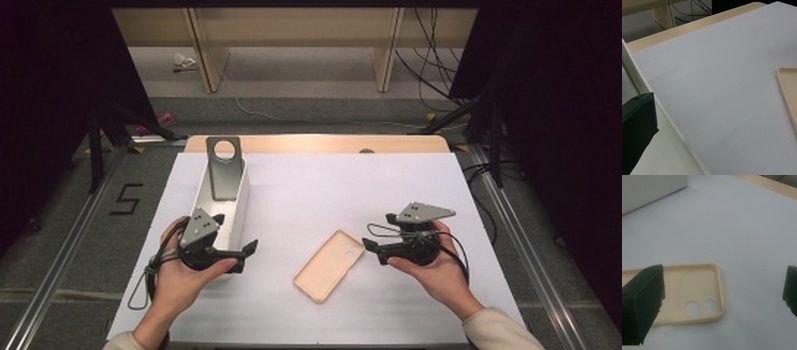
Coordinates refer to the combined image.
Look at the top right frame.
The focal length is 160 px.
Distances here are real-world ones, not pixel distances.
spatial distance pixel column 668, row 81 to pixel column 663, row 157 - 5.7 inches
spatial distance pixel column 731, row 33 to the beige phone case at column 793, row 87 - 9.0 inches
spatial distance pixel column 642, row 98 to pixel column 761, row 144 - 7.0 inches
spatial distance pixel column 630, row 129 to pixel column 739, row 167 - 6.3 inches
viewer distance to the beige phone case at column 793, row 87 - 11.1 inches
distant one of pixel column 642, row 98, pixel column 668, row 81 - pixel column 668, row 81
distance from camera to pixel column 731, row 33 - 16.9 inches
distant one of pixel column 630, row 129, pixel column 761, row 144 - pixel column 761, row 144
